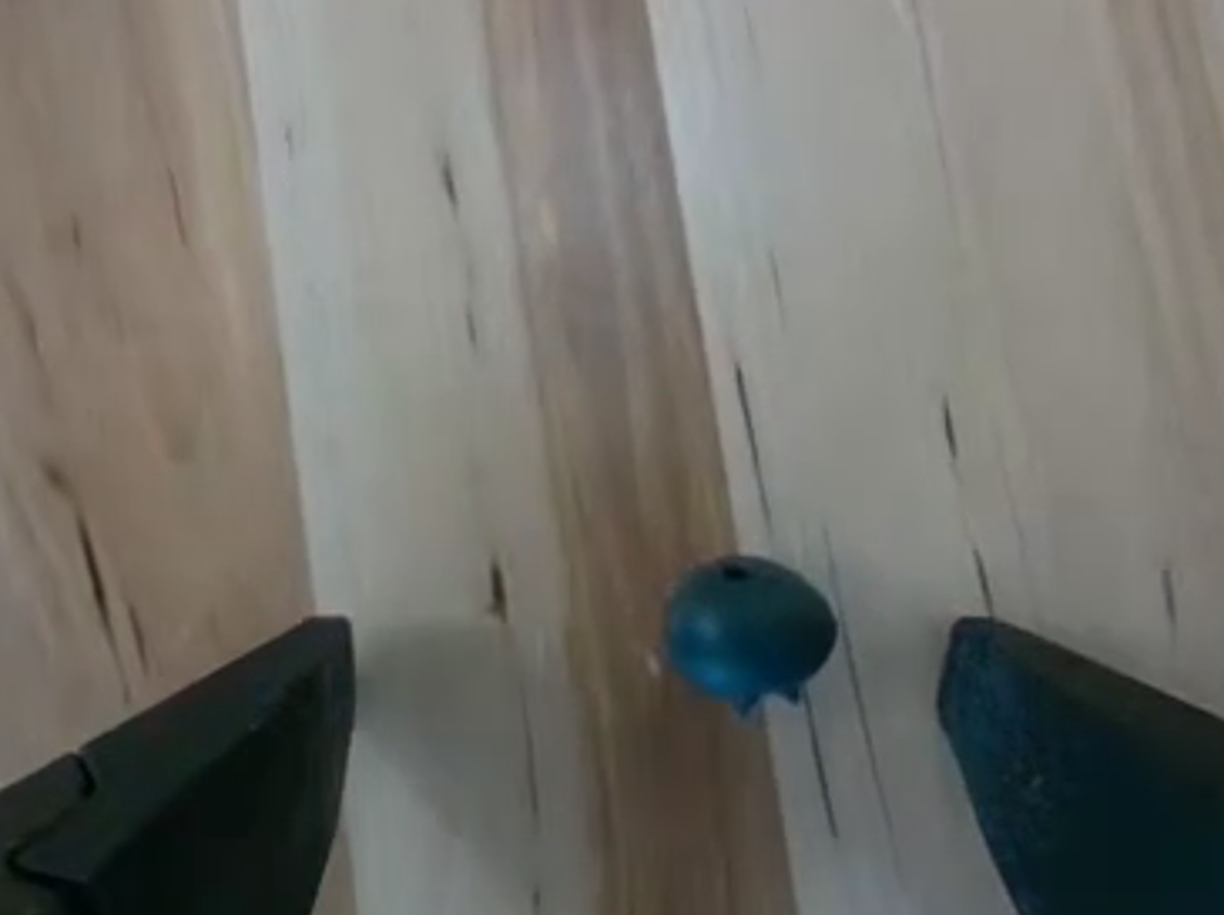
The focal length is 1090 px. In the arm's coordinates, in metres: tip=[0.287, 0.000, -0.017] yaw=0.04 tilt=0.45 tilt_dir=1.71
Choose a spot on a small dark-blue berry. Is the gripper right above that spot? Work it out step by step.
Small dark-blue berry: at (749, 628)
Where the gripper would land: (678, 674)
Error right in the image ≈ 0.006 m
Error up in the image ≈ 0.005 m
Image right, in the arm's axes = (cos(yaw), sin(yaw)) = (cos(0.04), sin(0.04)) = (0.999, 0.040)
Image up, in the arm's axes = (-sin(yaw), cos(yaw)) = (-0.040, 0.999)
Move = error right × image right + error up × image up = 0.006 × (0.999, 0.040) + 0.005 × (-0.040, 0.999) = (0.006, 0.005) m
New position = tip + move = (0.287, 0.000) + (0.006, 0.005) = (0.293, 0.005) m
Distance to move = √(0.006² + 0.005²) = 0.008 m
Lined up (within 0.02 m)? 0.008 < 0.02, so yes
